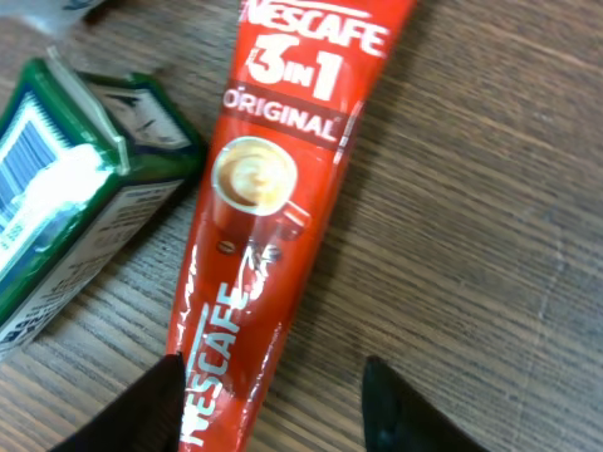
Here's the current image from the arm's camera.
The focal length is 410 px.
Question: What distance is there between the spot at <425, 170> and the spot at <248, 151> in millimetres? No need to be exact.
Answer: Approximately 38 millimeters.

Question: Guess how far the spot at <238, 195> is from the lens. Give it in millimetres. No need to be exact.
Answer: Depth: 84 millimeters.

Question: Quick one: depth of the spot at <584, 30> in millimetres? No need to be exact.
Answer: Maybe 77 millimeters.

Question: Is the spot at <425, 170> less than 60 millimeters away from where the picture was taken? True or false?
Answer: false

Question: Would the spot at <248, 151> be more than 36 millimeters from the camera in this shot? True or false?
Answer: true

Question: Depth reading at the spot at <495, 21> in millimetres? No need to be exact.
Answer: Estimated at 79 millimeters.

